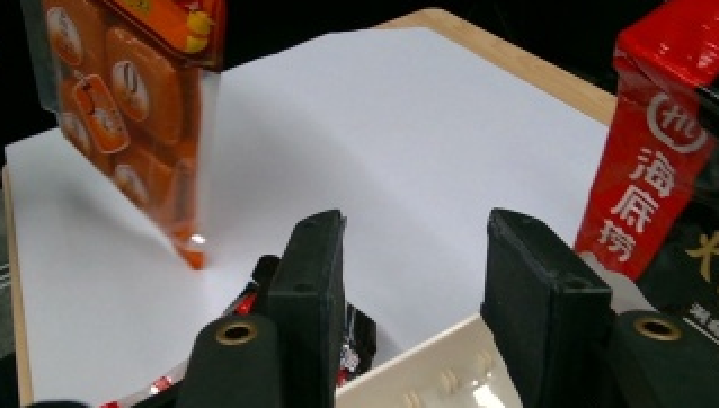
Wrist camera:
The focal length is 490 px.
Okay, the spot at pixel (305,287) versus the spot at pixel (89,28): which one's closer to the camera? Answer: The spot at pixel (305,287)
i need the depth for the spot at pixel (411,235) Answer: About 383 millimetres
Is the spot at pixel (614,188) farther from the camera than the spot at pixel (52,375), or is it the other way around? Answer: The spot at pixel (52,375)
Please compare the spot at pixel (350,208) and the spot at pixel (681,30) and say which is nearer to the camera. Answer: The spot at pixel (681,30)
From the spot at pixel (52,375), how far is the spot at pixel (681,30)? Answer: About 394 millimetres
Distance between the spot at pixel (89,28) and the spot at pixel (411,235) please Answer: About 259 millimetres
